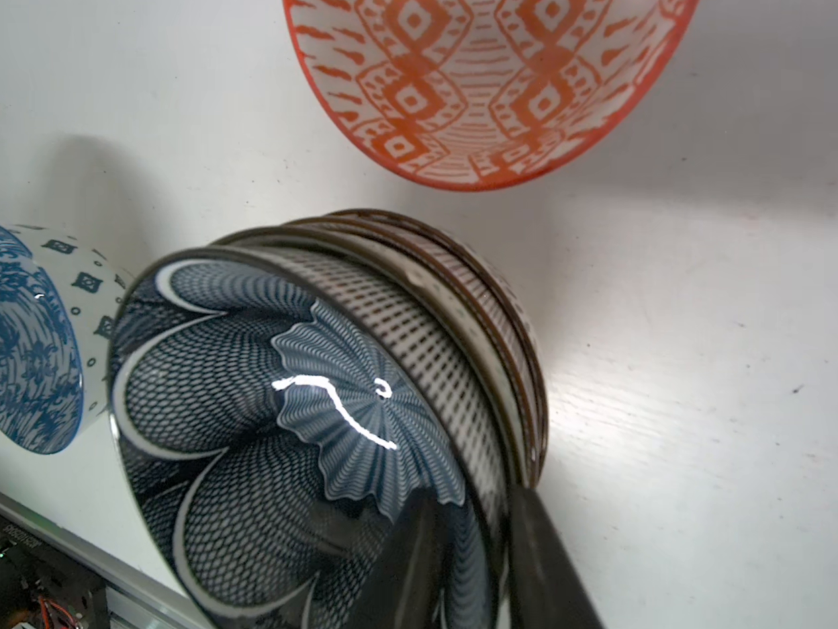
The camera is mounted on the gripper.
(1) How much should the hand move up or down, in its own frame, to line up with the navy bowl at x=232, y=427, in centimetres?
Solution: down by 2
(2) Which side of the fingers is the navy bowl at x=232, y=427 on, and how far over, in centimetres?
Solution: left by 7
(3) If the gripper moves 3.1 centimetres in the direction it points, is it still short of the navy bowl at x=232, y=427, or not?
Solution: Yes
